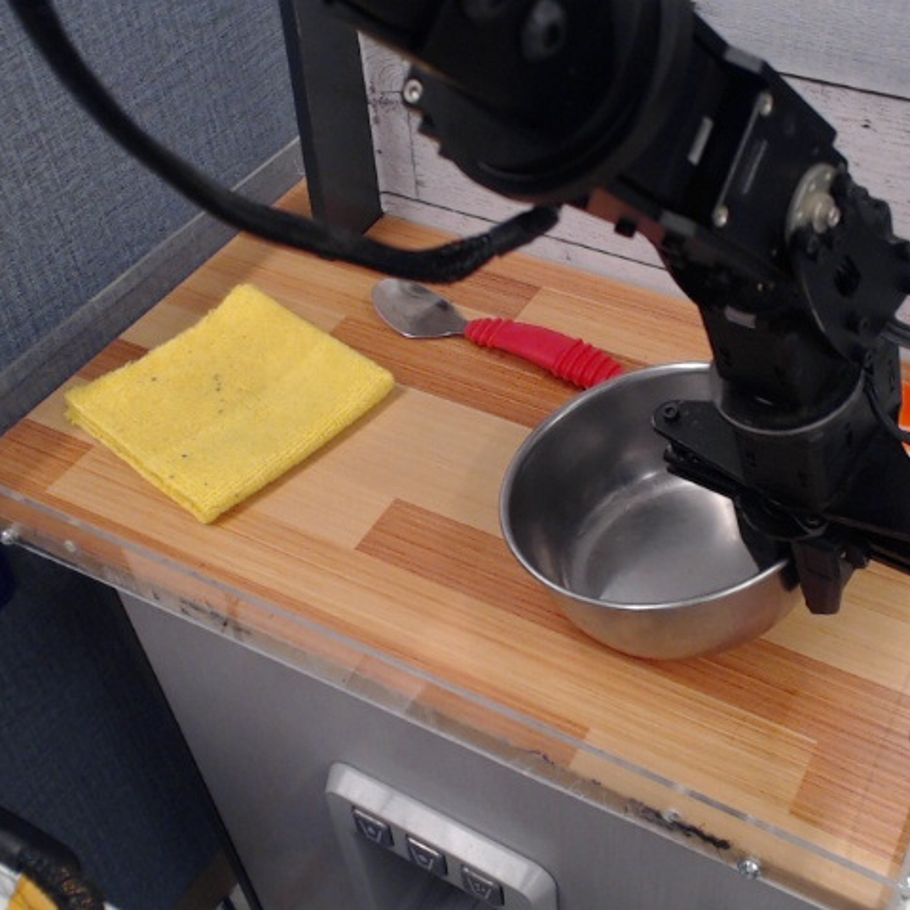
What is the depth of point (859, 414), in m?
0.316
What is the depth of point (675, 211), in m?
0.223
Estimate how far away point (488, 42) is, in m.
0.162
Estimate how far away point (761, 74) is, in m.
0.212
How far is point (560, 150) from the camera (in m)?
0.182
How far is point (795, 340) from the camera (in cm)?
26.7
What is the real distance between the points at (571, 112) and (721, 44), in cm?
4.8
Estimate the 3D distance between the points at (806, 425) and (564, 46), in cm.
14.1
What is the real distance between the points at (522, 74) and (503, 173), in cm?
2.4
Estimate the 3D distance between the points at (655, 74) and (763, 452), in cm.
15.7
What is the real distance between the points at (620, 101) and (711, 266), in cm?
7.6
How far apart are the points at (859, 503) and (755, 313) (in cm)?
8.1
